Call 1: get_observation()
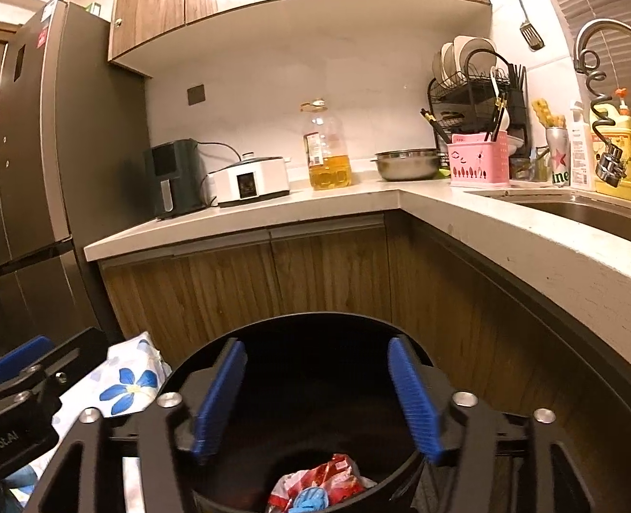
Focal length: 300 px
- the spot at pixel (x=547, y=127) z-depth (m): 0.58
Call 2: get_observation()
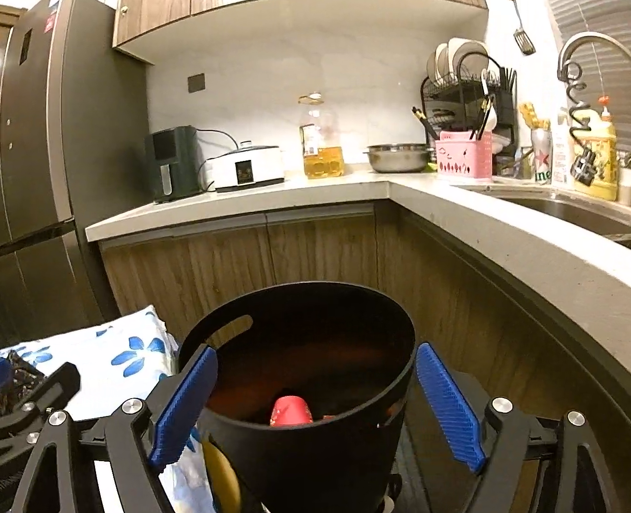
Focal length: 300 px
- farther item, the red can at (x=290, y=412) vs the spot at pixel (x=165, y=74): spot at pixel (x=165, y=74)
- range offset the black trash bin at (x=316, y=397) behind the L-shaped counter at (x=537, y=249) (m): 0.20
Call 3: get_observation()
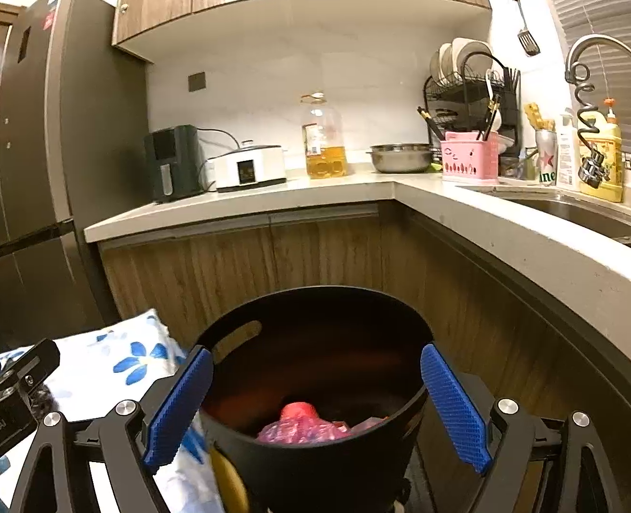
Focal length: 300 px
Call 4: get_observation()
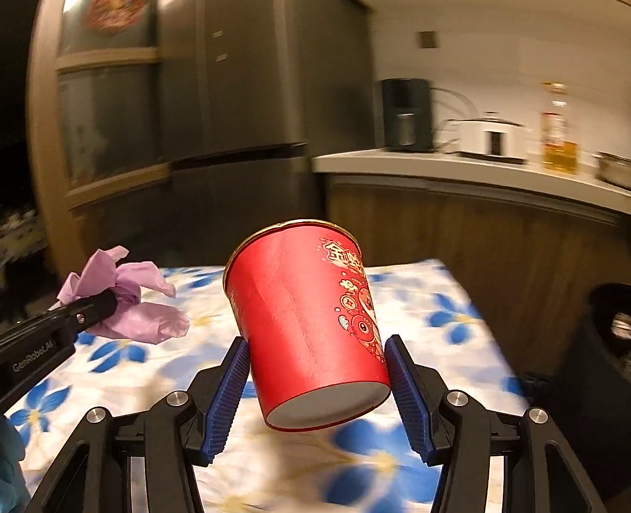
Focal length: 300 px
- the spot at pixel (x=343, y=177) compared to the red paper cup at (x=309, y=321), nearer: red paper cup at (x=309, y=321)
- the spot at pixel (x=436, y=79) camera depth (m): 1.04
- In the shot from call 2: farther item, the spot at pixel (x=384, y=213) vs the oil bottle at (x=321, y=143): oil bottle at (x=321, y=143)
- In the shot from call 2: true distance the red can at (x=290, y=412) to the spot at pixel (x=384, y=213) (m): 0.58
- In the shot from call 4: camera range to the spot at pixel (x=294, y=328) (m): 0.10
